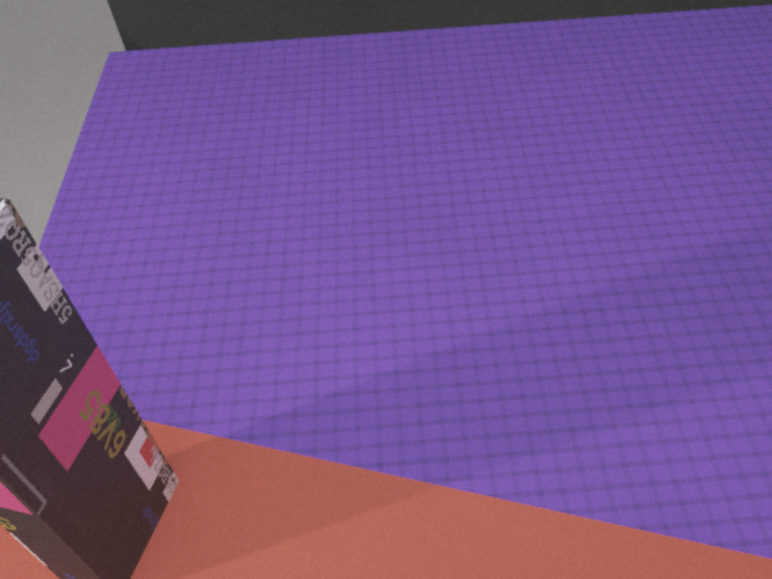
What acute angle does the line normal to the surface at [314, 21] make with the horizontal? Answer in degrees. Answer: 0
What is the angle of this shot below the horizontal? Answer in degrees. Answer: 49
